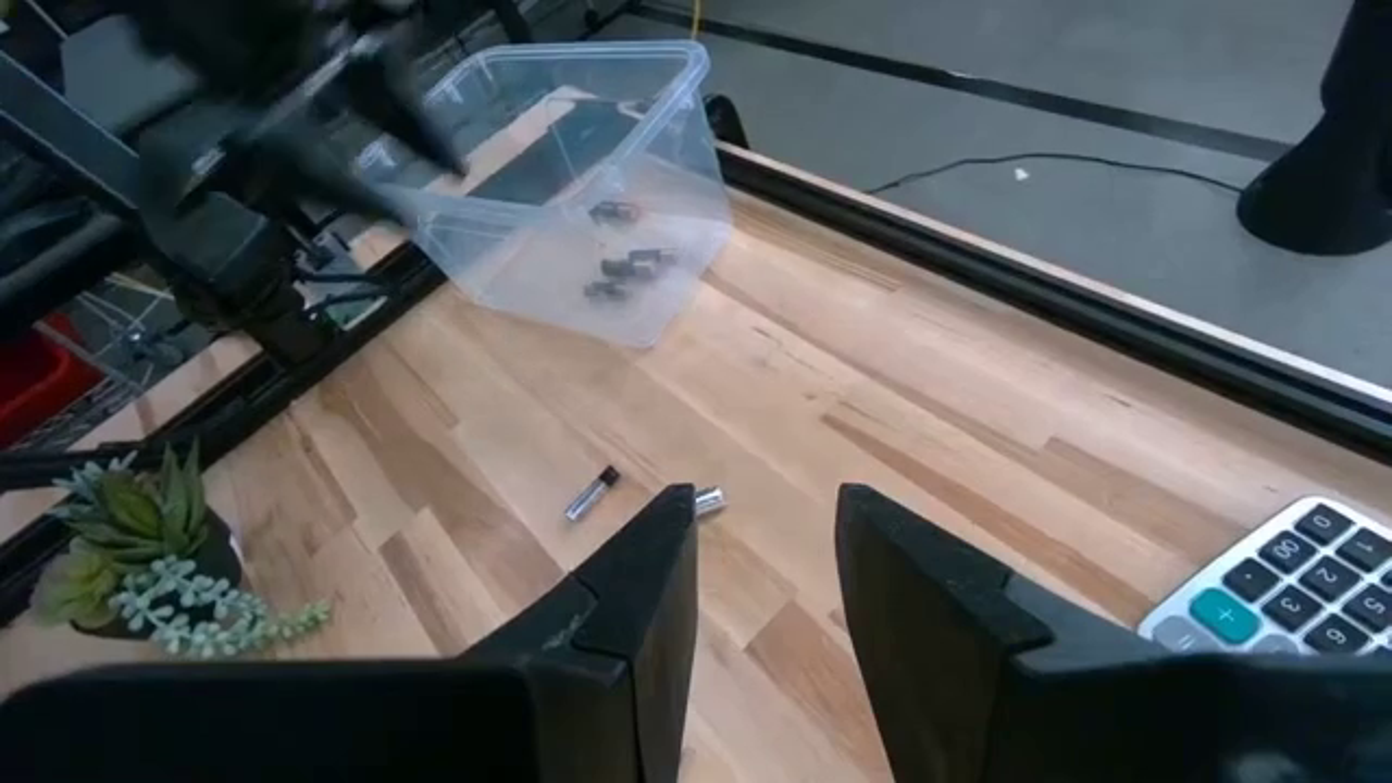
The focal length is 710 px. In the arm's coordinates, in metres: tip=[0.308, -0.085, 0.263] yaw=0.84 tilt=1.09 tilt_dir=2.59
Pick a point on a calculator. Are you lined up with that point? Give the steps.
Calculator: pixel (1293, 590)
Spot straight below the gripper: below the image
Offset right in the image: about 0.166 m
Offset up in the image: about 0.075 m
Image right, in the arm's axes = (cos(yaw), sin(yaw)) = (cos(0.84), sin(0.84)) = (0.667, 0.745)
Image up, in the arm's axes = (-sin(yaw), cos(yaw)) = (-0.745, 0.667)
Move = offset right * image right + offset up * image up = 0.166 * (0.667, 0.745) + 0.075 * (-0.745, 0.667) = (0.055, 0.174) m
New position = tip + move = (0.308, -0.085) + (0.055, 0.174) = (0.363, 0.089) m
Length of the move = sqrt(0.055^2 + 0.174^2) = 0.182 m
Lined up (within 0.02 m)? 0.182 >= 0.02, so no
